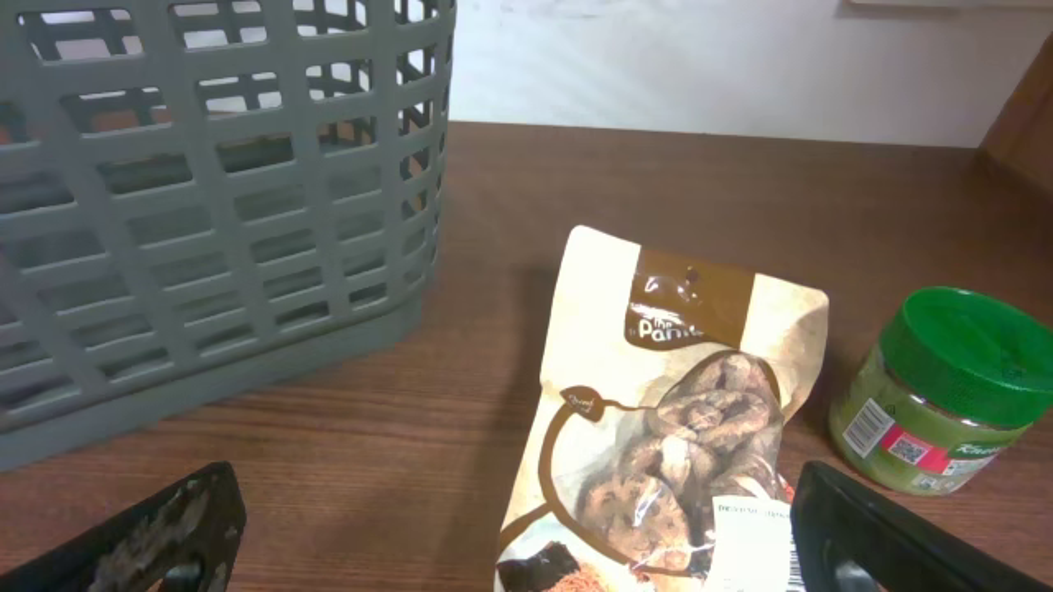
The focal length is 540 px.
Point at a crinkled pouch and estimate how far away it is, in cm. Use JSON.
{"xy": [685, 346], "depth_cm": 29.6}
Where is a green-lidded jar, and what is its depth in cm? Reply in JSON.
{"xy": [948, 395], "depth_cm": 22.3}
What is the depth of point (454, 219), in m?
0.440
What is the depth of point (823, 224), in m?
0.464
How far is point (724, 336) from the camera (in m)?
0.305
